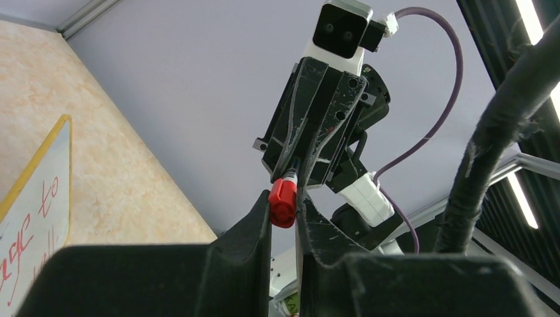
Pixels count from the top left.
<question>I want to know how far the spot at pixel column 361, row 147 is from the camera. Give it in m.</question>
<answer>0.38 metres from the camera.</answer>
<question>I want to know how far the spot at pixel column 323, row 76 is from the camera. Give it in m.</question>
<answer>0.24 metres from the camera.</answer>
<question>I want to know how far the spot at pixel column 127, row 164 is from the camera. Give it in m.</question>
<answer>0.68 metres from the camera.</answer>
